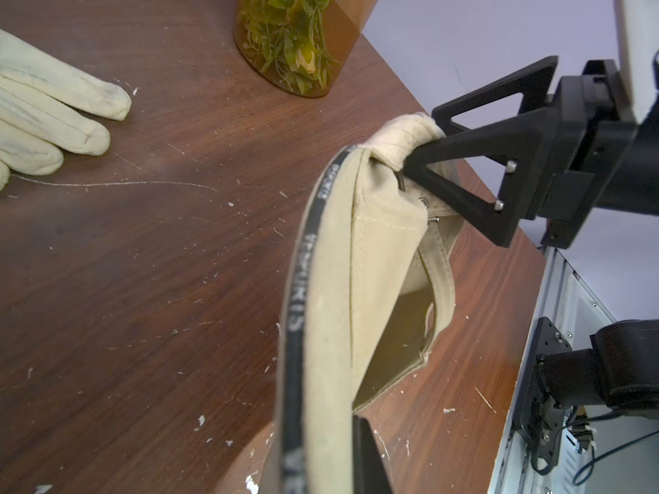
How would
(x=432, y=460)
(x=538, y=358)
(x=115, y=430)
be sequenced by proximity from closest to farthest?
(x=115, y=430)
(x=432, y=460)
(x=538, y=358)

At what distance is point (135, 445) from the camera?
6.61 inches

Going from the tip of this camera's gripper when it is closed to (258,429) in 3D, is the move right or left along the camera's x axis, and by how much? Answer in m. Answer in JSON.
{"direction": "left", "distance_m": 0.056}

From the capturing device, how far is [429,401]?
0.914ft

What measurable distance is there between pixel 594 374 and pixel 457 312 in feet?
0.542

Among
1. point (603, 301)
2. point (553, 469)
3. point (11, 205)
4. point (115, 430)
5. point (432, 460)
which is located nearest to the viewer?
point (115, 430)

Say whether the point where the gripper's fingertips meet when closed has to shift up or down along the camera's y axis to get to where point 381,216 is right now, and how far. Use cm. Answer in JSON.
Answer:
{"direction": "up", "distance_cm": 6.8}

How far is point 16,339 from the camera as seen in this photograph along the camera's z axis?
0.548 feet

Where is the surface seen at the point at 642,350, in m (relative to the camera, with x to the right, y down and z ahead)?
(0.329, 0.101, 0.276)

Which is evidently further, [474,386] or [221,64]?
[221,64]

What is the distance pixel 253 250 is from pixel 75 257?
0.410 feet

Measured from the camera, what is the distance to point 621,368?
281 mm

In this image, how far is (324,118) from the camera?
398 mm

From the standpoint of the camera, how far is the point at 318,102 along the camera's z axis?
0.407 meters

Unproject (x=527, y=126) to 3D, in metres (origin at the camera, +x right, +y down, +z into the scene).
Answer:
(0.096, -0.054, 0.136)

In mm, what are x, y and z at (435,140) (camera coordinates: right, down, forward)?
(64, -59, 171)

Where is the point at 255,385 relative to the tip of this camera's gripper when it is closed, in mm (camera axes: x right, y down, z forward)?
(-60, 45, 122)

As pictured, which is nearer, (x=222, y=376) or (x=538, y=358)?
(x=222, y=376)

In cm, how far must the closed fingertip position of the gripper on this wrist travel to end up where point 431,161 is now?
14.0

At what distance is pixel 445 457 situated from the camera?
0.850 ft

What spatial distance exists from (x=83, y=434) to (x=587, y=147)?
12.07 inches

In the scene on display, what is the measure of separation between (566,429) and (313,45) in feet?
1.850

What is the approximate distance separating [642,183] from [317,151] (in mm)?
294

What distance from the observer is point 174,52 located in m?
0.324

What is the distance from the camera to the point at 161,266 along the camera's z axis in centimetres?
22.1

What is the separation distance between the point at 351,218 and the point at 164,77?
0.311 meters
